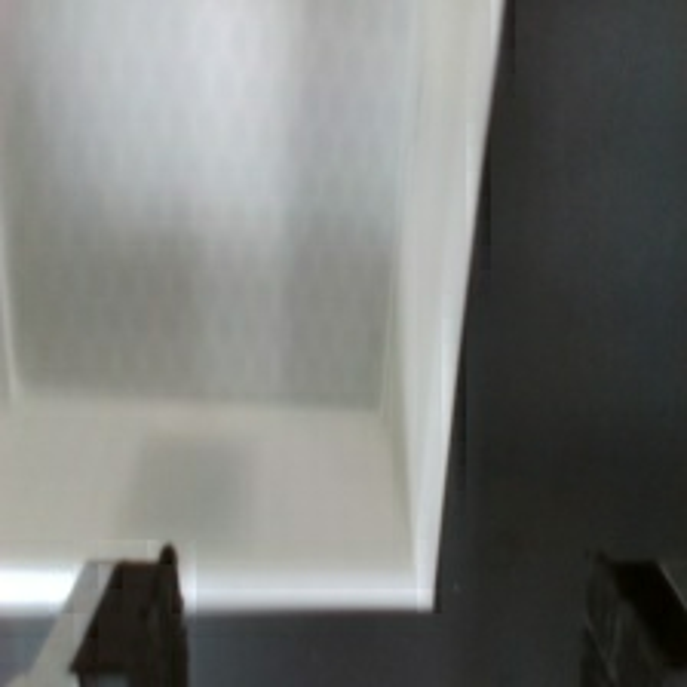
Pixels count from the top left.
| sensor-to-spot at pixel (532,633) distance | 16cm. |
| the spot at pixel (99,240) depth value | 12cm. |
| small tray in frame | Y. |
